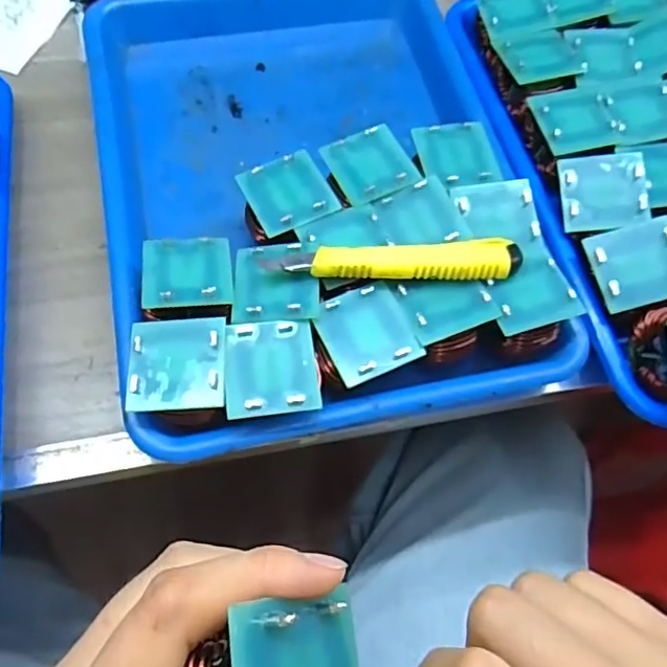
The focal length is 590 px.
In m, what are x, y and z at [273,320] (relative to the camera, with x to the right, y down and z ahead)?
(-0.030, -0.006, 0.297)

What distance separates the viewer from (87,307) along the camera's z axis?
347 millimetres

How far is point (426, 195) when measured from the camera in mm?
340

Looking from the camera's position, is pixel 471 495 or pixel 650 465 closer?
pixel 471 495

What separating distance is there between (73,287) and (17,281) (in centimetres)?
3.2

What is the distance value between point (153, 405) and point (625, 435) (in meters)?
0.873

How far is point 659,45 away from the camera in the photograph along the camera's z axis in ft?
1.352

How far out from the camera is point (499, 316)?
1.013 feet

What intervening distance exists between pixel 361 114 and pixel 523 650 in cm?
36.3

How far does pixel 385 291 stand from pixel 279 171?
0.096m

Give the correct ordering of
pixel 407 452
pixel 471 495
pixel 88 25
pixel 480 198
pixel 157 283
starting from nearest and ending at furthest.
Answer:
pixel 157 283 < pixel 480 198 < pixel 88 25 < pixel 471 495 < pixel 407 452

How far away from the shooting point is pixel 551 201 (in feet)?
1.204

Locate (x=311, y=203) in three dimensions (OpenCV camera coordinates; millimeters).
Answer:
(-12, -72, 331)

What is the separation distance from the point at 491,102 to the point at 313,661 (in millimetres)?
370

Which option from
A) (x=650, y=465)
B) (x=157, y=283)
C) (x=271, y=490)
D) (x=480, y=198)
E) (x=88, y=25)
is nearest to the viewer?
(x=157, y=283)

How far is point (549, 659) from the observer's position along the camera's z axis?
0.143m

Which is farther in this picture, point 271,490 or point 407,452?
point 271,490

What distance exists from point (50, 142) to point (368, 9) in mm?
256

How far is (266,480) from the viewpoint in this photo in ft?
3.481

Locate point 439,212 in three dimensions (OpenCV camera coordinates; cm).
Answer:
(5.9, -6.8, 33.6)

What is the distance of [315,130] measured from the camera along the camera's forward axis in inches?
16.29

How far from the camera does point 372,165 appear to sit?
1.143ft

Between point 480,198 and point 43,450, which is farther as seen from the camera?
point 480,198
